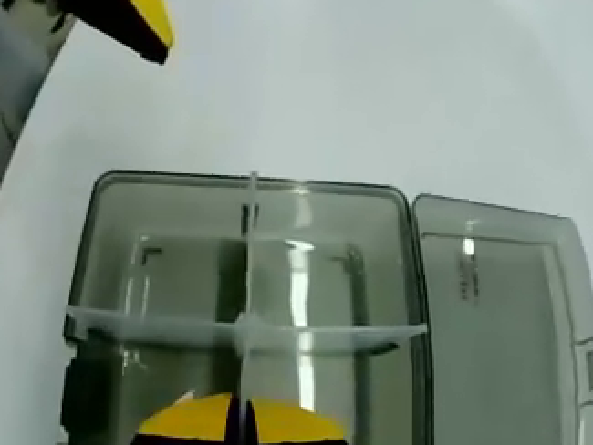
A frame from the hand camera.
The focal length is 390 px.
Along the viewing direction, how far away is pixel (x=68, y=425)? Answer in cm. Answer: About 9.0 centimetres
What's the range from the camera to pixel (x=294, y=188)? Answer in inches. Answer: About 5.4 inches
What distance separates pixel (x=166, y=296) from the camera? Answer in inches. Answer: About 6.1 inches
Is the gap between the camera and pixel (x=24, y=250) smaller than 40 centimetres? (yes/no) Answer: Yes
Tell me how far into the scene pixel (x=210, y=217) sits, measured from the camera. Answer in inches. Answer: About 6.0 inches
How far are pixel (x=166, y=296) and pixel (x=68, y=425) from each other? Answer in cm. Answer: About 7.4 centimetres
